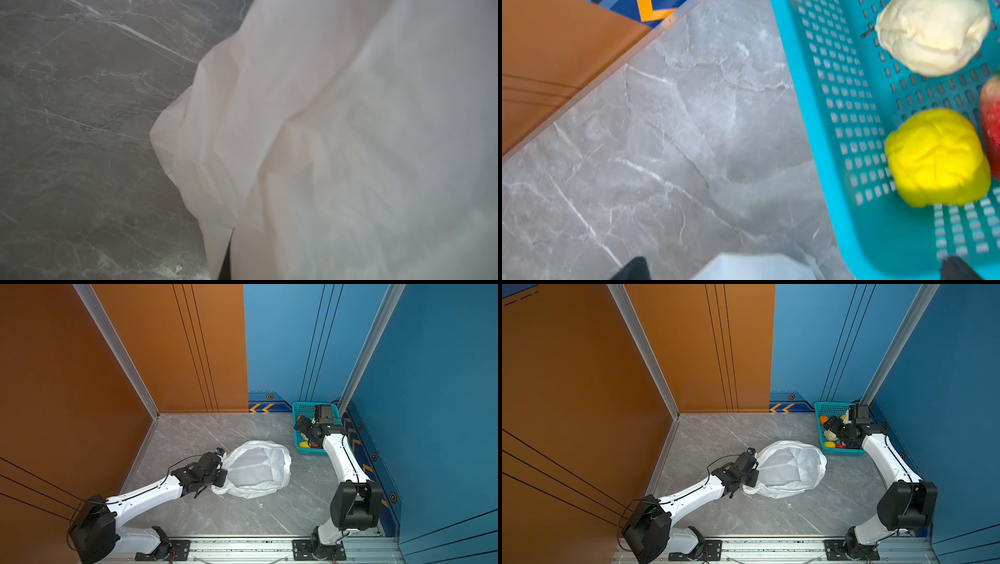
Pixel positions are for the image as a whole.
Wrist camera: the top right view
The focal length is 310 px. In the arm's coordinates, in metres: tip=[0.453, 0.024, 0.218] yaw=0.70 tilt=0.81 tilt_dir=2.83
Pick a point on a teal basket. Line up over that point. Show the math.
Teal basket: pixel (889, 273)
Spot straight below the gripper: (893, 207)
Offset right in the picture ≈ 0.007 m
Offset up in the picture ≈ -0.026 m
Picture right, in the arm's axes = (cos(yaw), sin(yaw)) = (cos(0.70), sin(0.70)) = (0.765, 0.644)
Picture up, in the arm's axes = (-sin(yaw), cos(yaw)) = (-0.644, 0.765)
Move = offset right × picture right + offset up × picture up = 0.007 × (0.765, 0.644) + (-0.026) × (-0.644, 0.765) = (0.022, -0.015) m
Goal = tip + move = (0.453, 0.024) + (0.022, -0.015) = (0.475, 0.009) m
Distance to move = √(0.022² + (-0.015)²) = 0.027 m
Already lined up (within 0.02 m)? 0.027 ≥ 0.02, so no
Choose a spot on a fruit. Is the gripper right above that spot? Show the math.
Fruit: pixel (932, 25)
Spot straight below the gripper: (893, 207)
Offset right in the picture ≈ 0.036 m
Offset up in the picture ≈ 0.116 m
Picture right, in the arm's axes = (cos(yaw), sin(yaw)) = (cos(0.70), sin(0.70)) = (0.765, 0.644)
Picture up, in the arm's axes = (-sin(yaw), cos(yaw)) = (-0.644, 0.765)
Move = offset right × picture right + offset up × picture up = 0.036 × (0.765, 0.644) + 0.116 × (-0.644, 0.765) = (-0.047, 0.112) m
Goal = tip + move = (0.453, 0.024) + (-0.047, 0.112) = (0.406, 0.136) m
Distance to move = √((-0.047)² + 0.112²) = 0.121 m
Lined up (within 0.02 m)? 0.121 ≥ 0.02, so no
